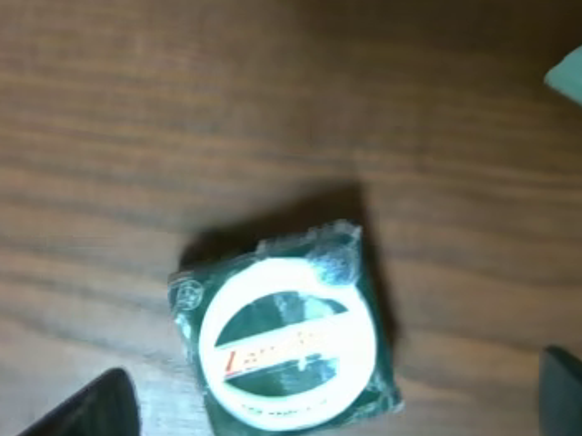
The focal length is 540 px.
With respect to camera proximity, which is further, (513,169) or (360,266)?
(513,169)

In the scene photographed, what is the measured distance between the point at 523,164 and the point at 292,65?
90 mm

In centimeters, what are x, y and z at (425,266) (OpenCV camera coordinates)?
(4.9, 1.7, 19.4)

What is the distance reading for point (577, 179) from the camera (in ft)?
0.62

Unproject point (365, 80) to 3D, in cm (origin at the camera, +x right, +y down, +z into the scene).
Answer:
(2.6, -4.8, 18.7)

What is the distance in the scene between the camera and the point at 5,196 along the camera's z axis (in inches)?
7.52

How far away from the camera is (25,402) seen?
199 millimetres

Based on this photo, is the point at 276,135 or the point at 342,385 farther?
the point at 276,135

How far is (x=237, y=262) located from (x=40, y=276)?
0.254ft

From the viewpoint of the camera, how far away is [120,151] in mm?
189

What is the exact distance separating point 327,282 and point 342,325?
14 mm

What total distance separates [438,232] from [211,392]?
9.5cm

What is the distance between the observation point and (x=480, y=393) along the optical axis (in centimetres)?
19.9

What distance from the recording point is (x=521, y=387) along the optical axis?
0.20 meters

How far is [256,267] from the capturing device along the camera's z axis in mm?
164

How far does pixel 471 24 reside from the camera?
7.27 inches

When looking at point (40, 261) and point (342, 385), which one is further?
point (40, 261)

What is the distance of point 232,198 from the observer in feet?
0.63

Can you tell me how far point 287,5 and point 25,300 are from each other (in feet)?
0.45

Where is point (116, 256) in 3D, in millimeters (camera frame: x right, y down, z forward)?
(-61, 13, 193)

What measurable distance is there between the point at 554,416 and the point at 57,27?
185 millimetres
